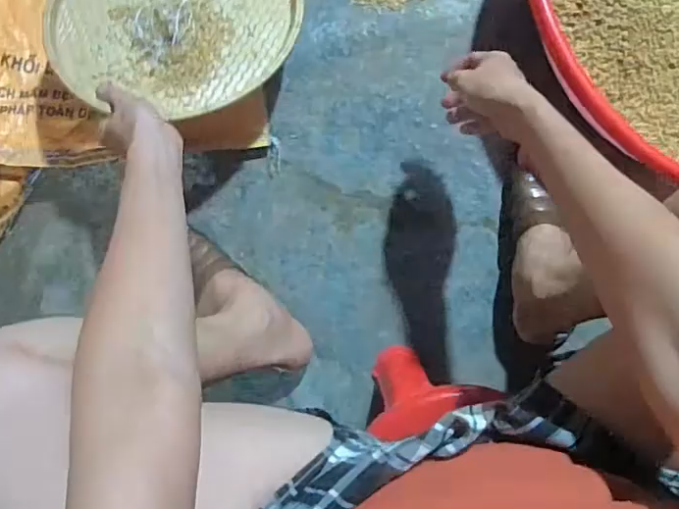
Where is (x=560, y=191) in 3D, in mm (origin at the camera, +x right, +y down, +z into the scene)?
(141, -42, 370)

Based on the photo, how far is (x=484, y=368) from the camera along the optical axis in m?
0.650

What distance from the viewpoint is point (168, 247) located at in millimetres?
408

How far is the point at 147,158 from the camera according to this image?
458mm

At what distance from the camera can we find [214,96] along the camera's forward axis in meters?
0.569

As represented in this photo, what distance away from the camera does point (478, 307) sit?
25.80 inches

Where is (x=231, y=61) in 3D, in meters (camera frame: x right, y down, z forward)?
(-0.111, -0.194, 0.580)

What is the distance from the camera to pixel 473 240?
0.656m

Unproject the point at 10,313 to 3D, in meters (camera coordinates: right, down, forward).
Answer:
(-0.443, 0.069, 0.717)

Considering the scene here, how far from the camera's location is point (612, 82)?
59.8 centimetres

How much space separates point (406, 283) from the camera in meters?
0.663

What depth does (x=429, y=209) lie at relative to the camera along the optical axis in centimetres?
66.6
